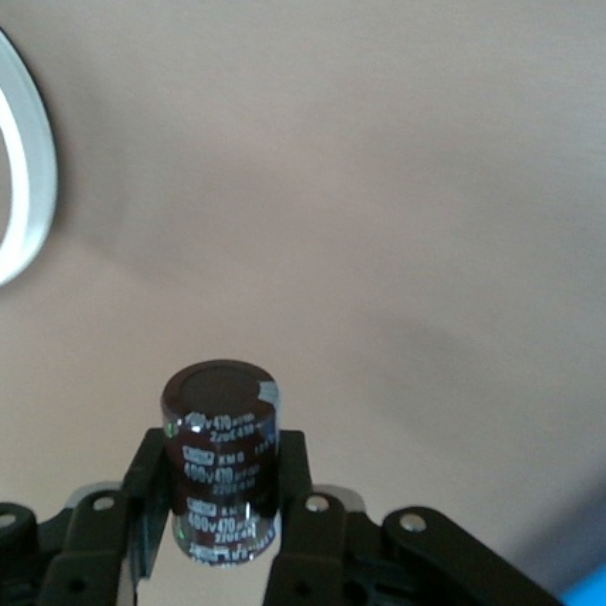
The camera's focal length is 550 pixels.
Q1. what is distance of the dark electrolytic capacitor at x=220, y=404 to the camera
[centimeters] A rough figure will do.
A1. approximately 14 centimeters

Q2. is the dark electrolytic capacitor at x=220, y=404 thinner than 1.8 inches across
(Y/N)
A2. Y

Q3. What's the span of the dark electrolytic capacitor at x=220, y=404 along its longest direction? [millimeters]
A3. approximately 53 millimeters

